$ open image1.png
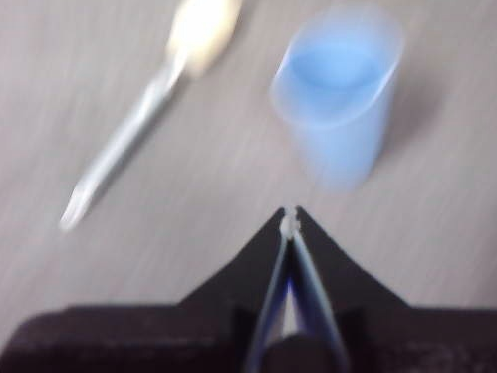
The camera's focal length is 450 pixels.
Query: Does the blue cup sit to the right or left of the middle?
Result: Right.
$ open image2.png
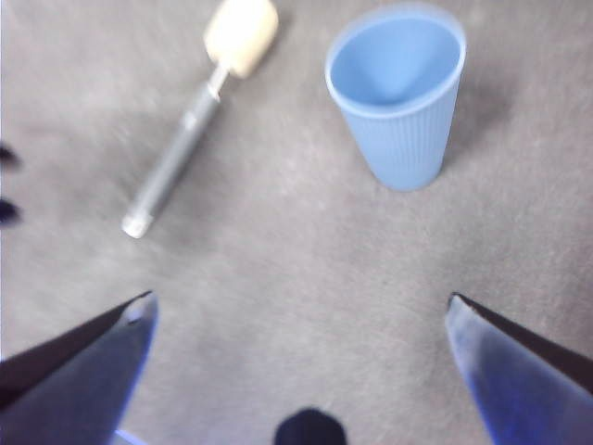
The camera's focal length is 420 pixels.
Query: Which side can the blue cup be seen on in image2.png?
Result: Right.
